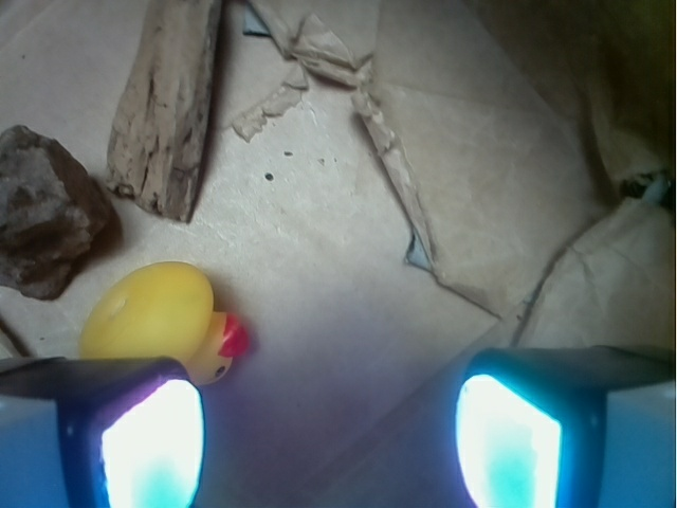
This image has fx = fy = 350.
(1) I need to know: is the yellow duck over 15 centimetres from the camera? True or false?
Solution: false
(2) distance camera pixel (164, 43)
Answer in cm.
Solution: 8.6
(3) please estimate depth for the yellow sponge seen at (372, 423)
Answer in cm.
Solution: not in view
